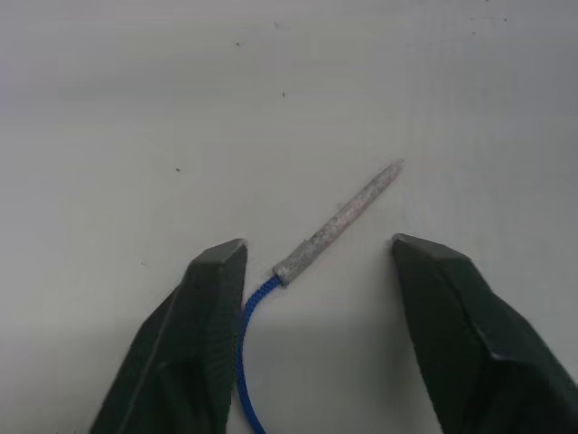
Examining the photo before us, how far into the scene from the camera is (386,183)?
11.0cm

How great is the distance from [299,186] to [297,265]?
2.5 centimetres

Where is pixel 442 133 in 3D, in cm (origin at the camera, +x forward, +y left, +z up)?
(11.5, -5.0, 2.6)

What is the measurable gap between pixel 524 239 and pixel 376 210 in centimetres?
4.3

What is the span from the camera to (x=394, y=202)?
0.354ft

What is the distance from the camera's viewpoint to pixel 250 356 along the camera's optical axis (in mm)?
91

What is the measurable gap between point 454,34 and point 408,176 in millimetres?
65

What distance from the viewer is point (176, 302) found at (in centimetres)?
6.7

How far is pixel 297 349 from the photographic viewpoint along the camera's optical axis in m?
0.091

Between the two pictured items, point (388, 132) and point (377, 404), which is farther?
point (388, 132)

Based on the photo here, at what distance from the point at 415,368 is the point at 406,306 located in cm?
1.7

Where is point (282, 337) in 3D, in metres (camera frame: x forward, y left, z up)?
(0.092, 0.002, -0.032)

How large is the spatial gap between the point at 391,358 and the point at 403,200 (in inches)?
1.79

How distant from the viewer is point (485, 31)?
13.3 centimetres

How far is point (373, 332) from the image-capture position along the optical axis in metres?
0.093

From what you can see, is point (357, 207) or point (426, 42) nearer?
point (357, 207)

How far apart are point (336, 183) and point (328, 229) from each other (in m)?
0.016

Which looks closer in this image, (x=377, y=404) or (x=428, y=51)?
(x=377, y=404)

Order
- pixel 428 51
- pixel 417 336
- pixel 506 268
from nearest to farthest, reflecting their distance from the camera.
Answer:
1. pixel 417 336
2. pixel 506 268
3. pixel 428 51

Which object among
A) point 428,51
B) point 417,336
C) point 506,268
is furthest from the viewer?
point 428,51

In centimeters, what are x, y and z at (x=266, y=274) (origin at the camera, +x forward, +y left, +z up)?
(10.1, 0.6, -1.7)

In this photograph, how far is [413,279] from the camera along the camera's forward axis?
0.266 feet

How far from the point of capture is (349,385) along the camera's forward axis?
0.287 ft
